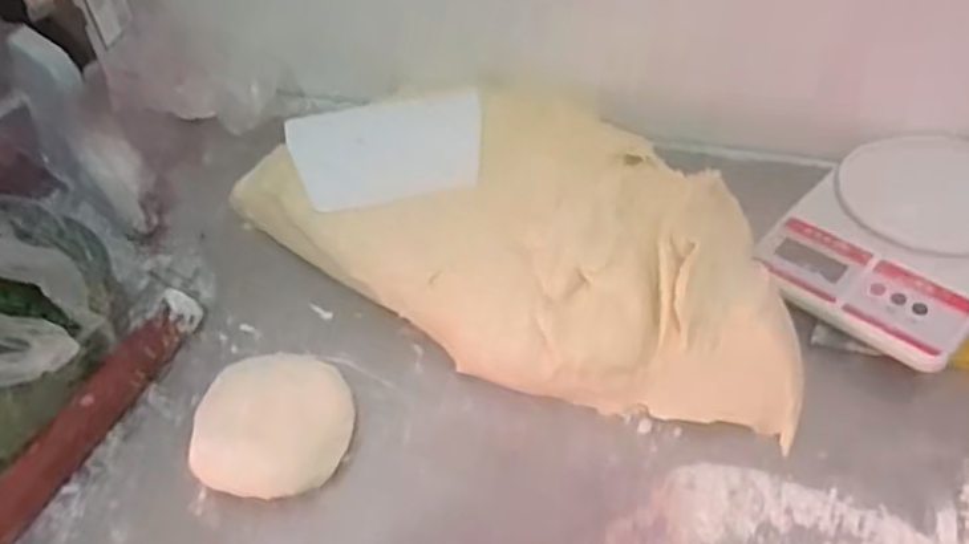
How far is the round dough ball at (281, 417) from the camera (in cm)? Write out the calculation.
Opposite edges: (193, 426), (354, 426)
Physical size ≈ 10.4 cm
Size in pixels = 354 - 193 = 161 px
Focal length ≈ 860 px
Depth = focal length × physical size / size in pixels = 860 × 10.4 / 161 = 55.6 cm
